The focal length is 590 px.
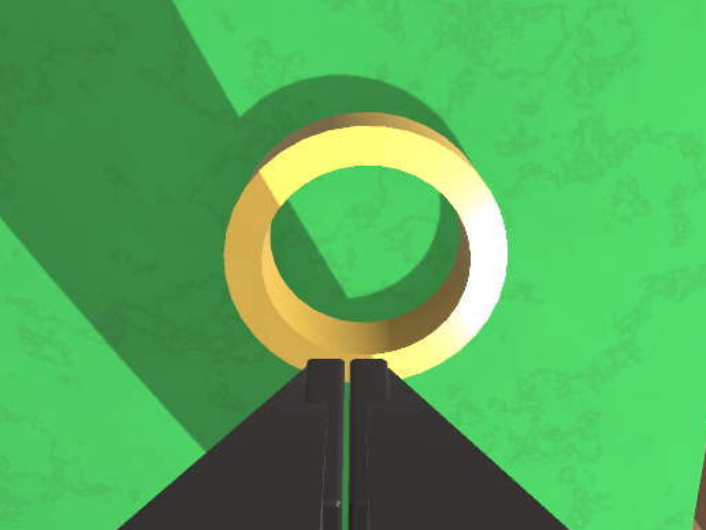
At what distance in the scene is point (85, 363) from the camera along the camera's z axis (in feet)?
0.85

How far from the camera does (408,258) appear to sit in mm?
239

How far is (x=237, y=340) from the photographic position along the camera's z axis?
0.26 meters

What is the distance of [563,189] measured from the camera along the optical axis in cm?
22.6

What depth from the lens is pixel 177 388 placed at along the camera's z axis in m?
0.27

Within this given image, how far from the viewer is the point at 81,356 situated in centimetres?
25.8

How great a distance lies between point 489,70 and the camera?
0.679ft

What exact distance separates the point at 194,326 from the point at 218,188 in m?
0.06

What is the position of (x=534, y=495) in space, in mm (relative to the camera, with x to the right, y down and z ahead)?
(90, 114, 295)

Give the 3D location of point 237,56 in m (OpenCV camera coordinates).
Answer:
(-0.041, -0.073, 0.205)

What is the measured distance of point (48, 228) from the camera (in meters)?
0.23

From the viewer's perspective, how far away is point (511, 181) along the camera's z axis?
0.23 metres

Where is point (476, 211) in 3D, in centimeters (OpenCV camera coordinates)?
(4.4, -1.9, 20.5)
